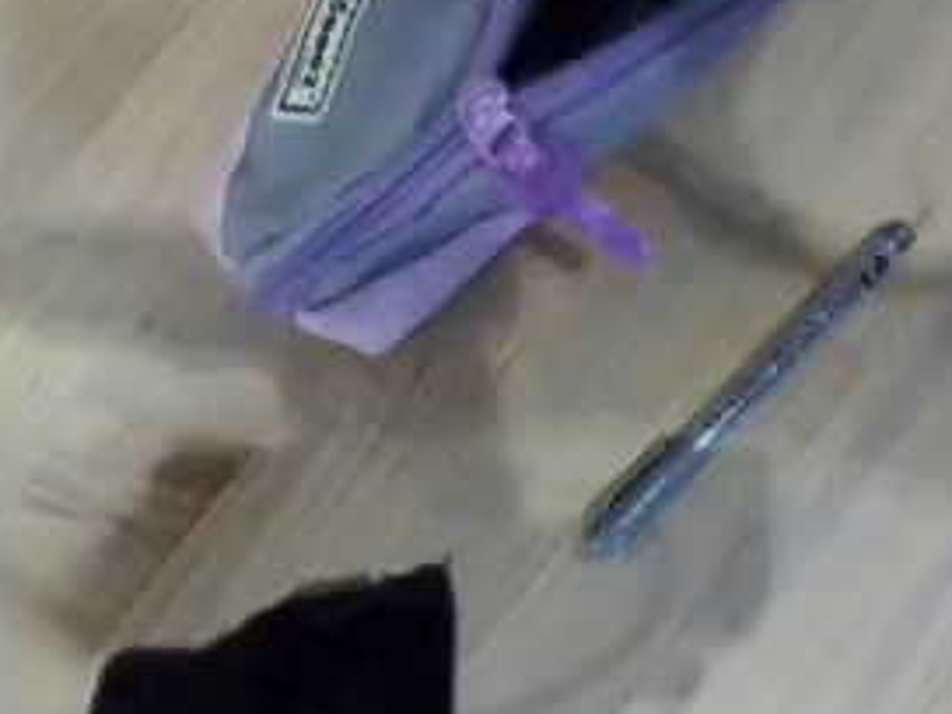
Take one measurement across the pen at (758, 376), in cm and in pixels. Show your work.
Physical size ≈ 14.6 cm
Endpoints: (583, 552), (910, 225)
Apparent size = √((910 - 583)² + (552 - 225)²) = 462 px
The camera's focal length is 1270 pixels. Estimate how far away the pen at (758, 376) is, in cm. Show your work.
Depth = focal length · physical size / apparent size = 1270 · 14.6 / 462 = 40.1 cm
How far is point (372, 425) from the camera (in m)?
0.383
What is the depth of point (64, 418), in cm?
36.8
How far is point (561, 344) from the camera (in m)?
0.392
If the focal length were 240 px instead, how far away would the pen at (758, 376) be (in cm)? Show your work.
Depth = focal length · physical size / apparent size = 240 · 14.6 / 462 = 7.6 cm
